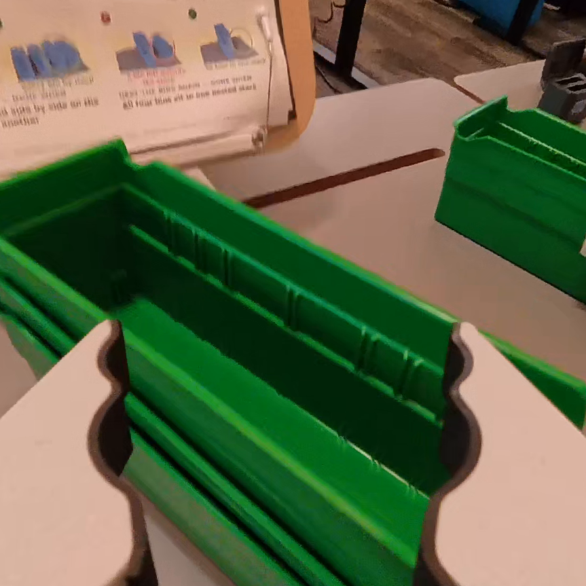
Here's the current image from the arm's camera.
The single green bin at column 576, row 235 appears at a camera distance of 19.8 in.
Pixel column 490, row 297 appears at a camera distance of 20.4 in.
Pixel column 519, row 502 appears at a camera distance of 3.0 in.
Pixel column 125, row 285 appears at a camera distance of 14.5 in.
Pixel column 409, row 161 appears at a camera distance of 27.1 in.
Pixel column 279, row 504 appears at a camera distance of 7.3 in.
